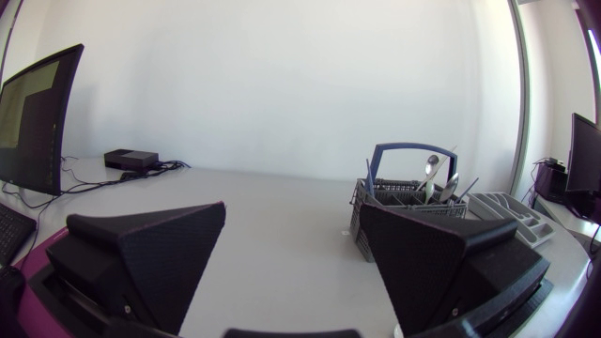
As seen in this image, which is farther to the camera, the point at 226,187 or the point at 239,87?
the point at 239,87

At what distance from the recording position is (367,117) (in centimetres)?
78.2

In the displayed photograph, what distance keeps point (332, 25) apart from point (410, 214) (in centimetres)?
83.1

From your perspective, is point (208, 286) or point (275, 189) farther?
point (275, 189)

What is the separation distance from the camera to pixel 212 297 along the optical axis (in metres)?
0.232

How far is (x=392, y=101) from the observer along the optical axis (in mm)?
770

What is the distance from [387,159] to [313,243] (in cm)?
56.2

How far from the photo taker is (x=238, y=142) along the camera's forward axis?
0.794 metres

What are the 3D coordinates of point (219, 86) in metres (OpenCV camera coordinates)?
(-0.277, -0.253, 0.754)

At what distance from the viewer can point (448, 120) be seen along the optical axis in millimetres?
781

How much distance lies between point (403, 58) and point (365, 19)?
0.224m

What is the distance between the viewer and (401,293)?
0.061 m

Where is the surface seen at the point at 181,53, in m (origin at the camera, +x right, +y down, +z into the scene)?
(-0.452, -0.411, 0.721)

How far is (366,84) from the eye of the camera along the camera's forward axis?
75.8cm

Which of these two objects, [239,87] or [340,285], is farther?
[239,87]

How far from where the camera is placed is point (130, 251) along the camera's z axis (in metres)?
0.041

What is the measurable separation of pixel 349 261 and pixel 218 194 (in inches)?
16.02

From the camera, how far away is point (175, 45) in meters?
0.713

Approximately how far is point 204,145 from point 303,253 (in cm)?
60.8

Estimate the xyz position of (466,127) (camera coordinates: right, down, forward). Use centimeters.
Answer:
(86.1, -12.8, 78.6)

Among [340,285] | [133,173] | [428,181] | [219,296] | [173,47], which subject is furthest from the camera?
[173,47]

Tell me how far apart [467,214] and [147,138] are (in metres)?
1.281

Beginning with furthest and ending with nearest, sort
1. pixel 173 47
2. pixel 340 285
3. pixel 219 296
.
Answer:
pixel 173 47
pixel 340 285
pixel 219 296
